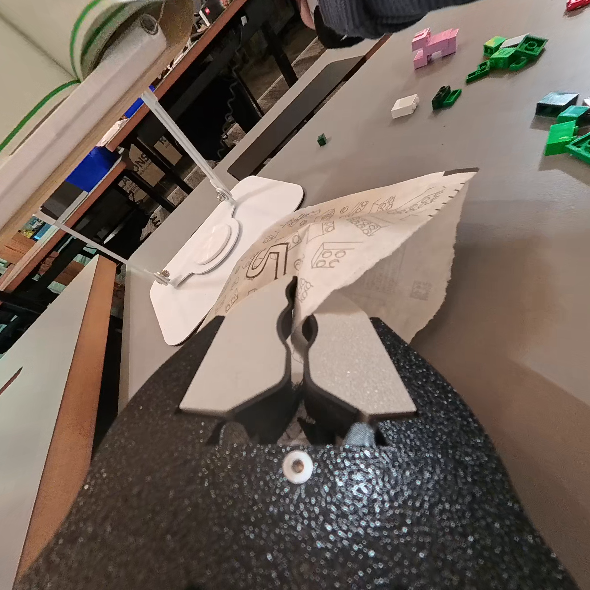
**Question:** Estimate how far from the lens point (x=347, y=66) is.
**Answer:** 37.8 cm

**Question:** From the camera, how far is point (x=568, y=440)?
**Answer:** 9.1 cm

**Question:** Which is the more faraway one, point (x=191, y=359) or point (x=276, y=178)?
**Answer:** point (x=276, y=178)

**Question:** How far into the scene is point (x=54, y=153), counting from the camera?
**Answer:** 17.8 cm

